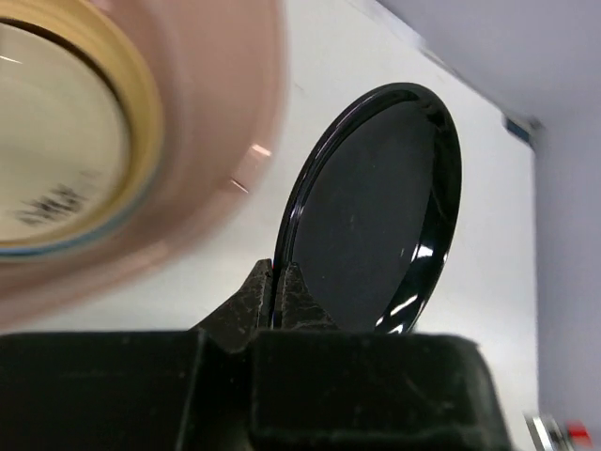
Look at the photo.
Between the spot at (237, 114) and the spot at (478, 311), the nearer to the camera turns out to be the spot at (237, 114).
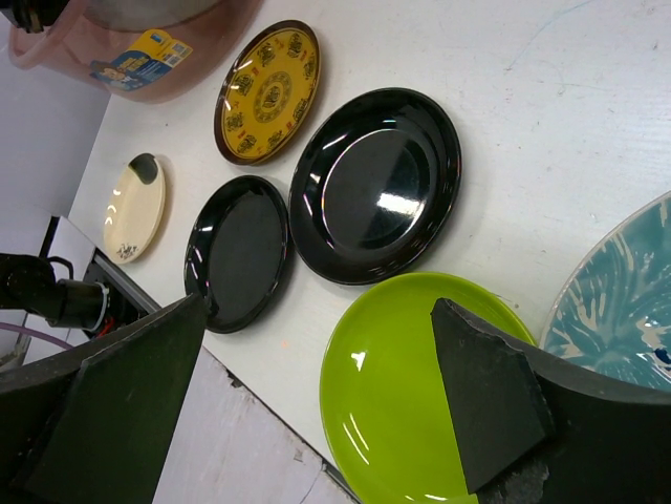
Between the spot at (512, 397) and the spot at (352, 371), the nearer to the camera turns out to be the spot at (512, 397).
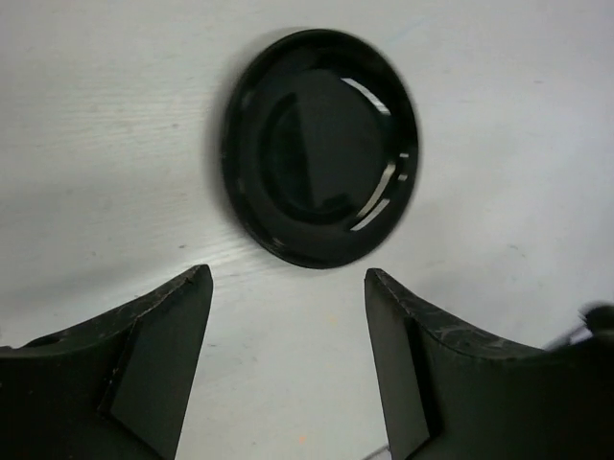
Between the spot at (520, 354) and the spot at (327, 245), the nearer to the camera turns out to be the spot at (520, 354).
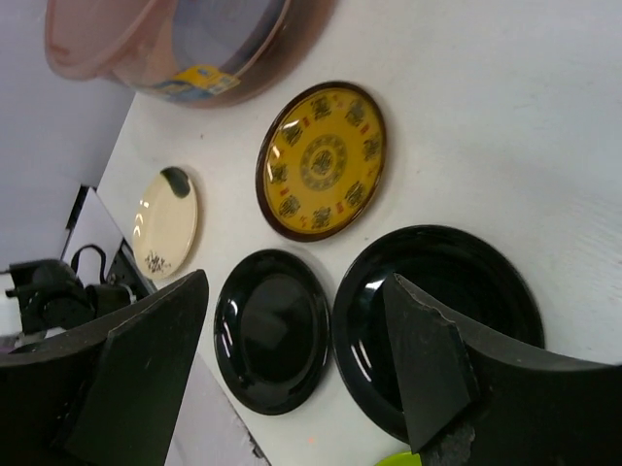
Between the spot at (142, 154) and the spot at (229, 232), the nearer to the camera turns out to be the spot at (229, 232).
